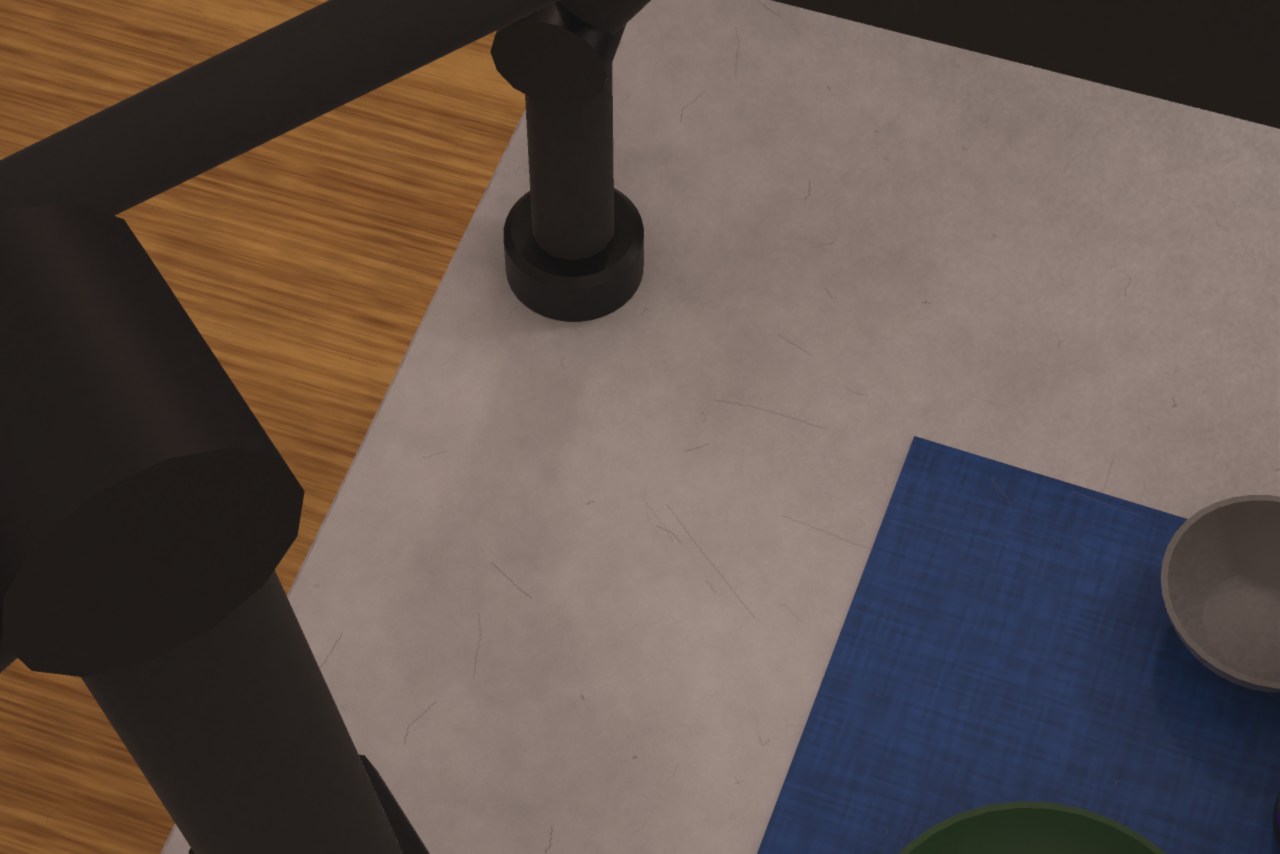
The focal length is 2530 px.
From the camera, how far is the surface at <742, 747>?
1.114 m

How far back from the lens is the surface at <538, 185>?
1.186 m

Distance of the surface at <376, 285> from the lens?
2.112 m

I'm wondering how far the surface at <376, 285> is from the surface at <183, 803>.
1.374 m

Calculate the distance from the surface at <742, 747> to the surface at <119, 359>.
0.565 m

